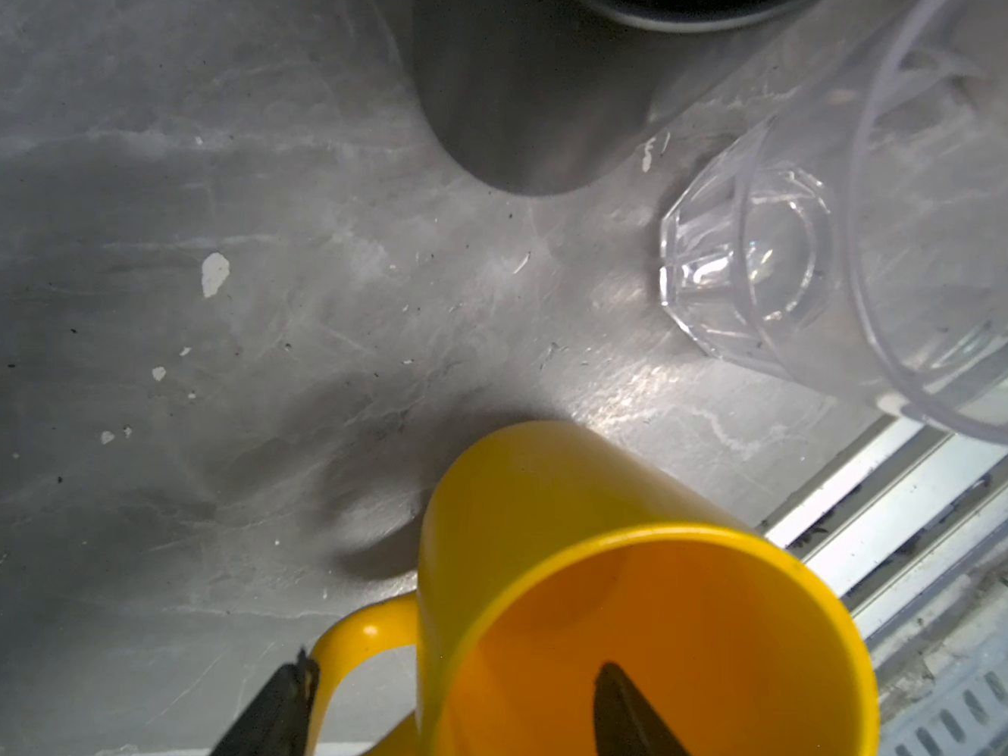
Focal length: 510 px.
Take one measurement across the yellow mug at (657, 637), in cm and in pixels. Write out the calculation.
Physical size ≈ 12.7 cm
Opposite edges: (321, 637), (859, 637)
Apparent size = 859 − 321 = 538 px
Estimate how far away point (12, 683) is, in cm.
18.1
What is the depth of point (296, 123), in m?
0.160
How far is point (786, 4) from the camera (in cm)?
7.1
